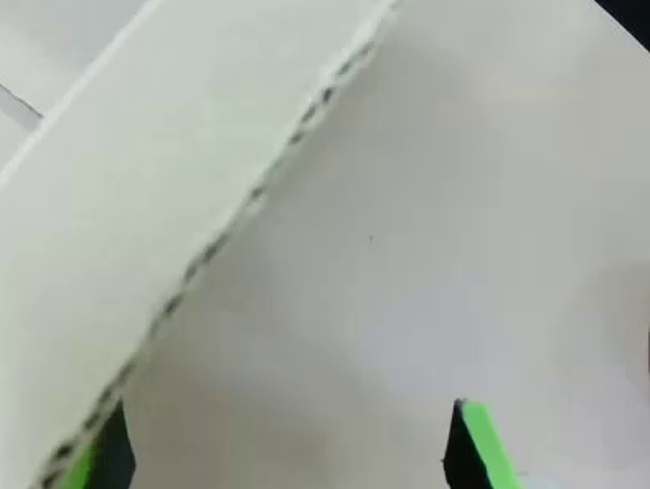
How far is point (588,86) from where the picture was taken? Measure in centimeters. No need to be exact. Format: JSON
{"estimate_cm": 32}

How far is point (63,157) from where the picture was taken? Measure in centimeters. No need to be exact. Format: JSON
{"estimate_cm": 15}

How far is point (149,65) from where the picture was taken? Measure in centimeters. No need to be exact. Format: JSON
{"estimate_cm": 16}

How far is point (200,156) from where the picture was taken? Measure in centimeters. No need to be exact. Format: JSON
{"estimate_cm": 16}

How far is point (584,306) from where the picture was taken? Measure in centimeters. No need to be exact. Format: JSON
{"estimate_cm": 29}

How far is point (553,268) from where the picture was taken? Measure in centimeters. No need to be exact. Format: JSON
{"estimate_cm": 29}

